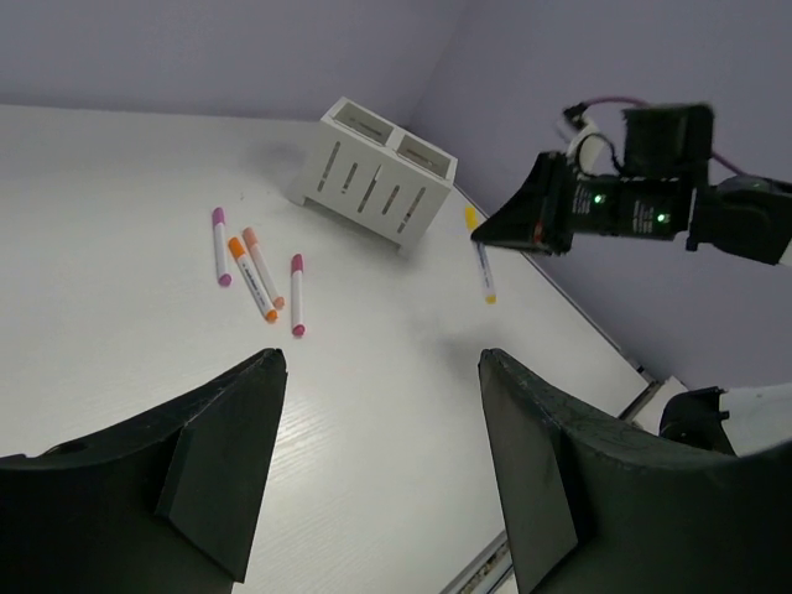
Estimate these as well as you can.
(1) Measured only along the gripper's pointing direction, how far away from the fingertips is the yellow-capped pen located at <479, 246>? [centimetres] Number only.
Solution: 32.8
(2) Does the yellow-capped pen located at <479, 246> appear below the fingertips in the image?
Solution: no
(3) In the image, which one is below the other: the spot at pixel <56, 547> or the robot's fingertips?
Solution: the spot at pixel <56, 547>
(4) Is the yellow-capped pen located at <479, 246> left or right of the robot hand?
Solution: right
